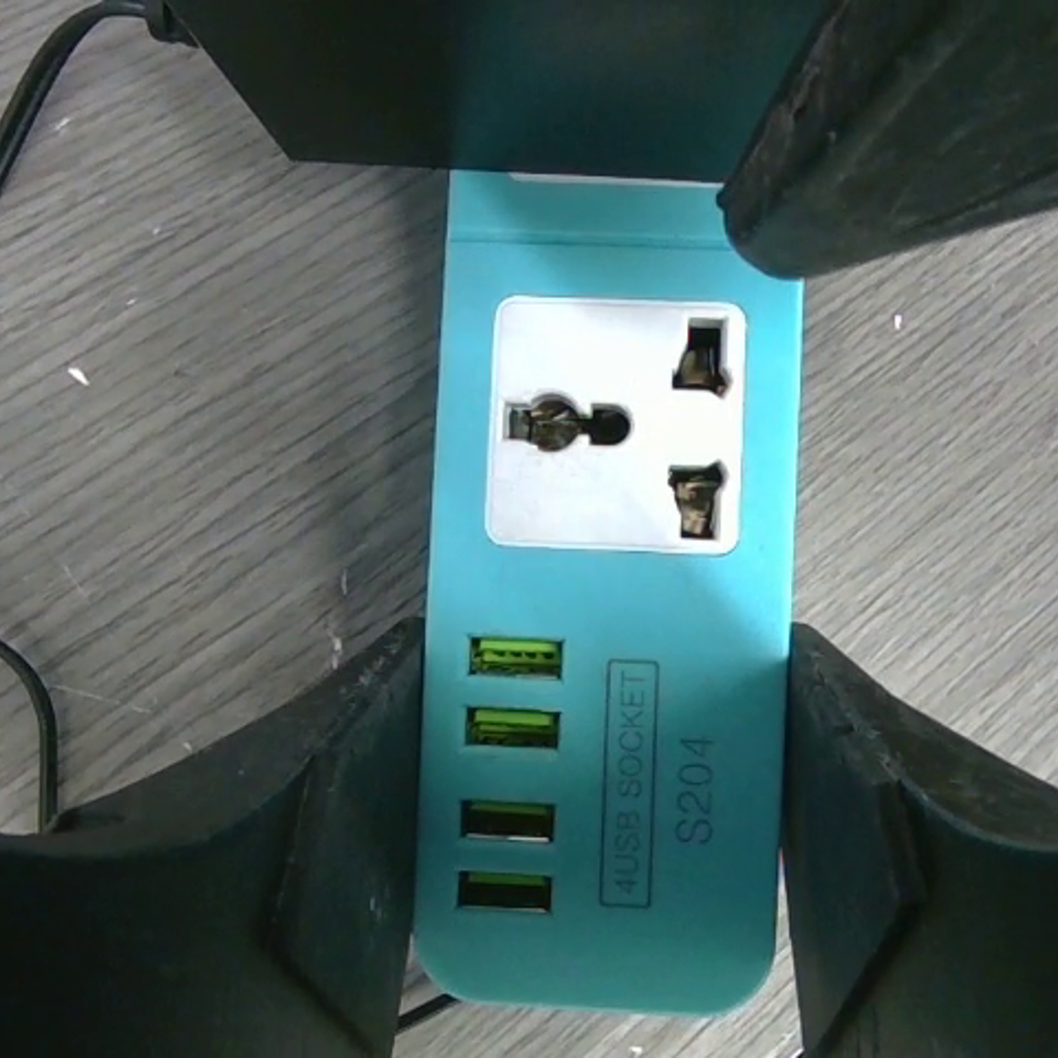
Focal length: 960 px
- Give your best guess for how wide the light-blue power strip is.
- Roughly 1.9in.
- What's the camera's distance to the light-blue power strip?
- Roughly 4.9in.
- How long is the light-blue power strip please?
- Roughly 4.3in.
